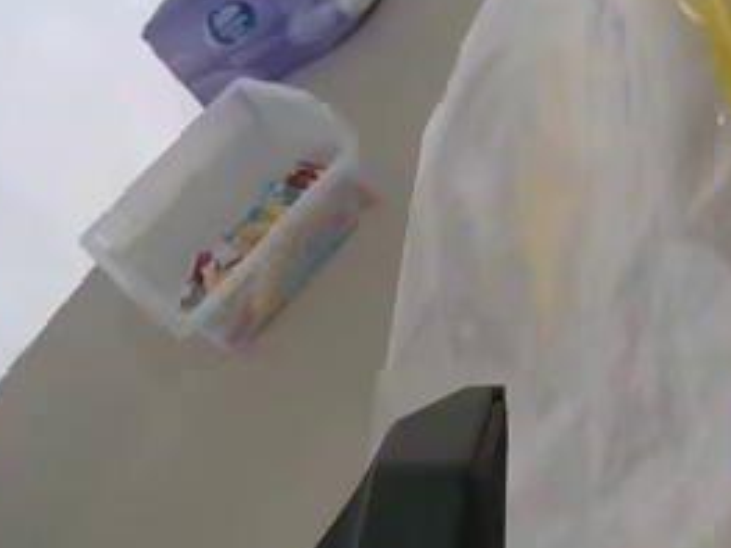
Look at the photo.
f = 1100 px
> depth of the spot at column 340, row 20
Use cm. Answer in a sentence.
I'd say 58.5 centimetres.
> depth of the spot at column 462, row 460
Use cm. Answer in a sentence.
I'd say 7.8 centimetres.
> depth of the spot at column 195, row 326
Use cm. Answer in a sentence.
I'd say 41.7 centimetres.
